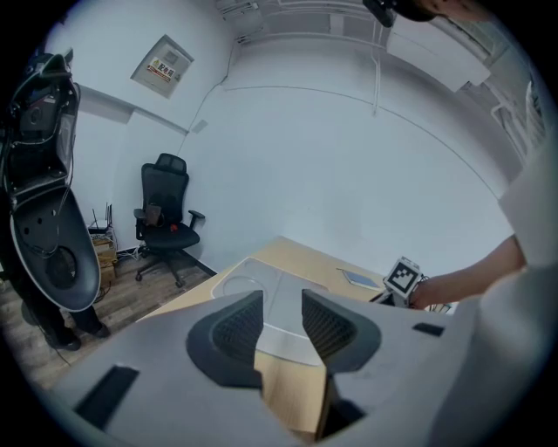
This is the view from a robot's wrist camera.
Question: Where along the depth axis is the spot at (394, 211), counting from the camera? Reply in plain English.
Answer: The camera is separated from the spot at (394, 211) by 85.1 centimetres.

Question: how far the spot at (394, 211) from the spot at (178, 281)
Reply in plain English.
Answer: The distance of the spot at (394, 211) from the spot at (178, 281) is about 198.3 centimetres.

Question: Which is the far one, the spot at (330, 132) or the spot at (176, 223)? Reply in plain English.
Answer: Of the spot at (330, 132) and the spot at (176, 223), the more remote from the camera is the spot at (176, 223).

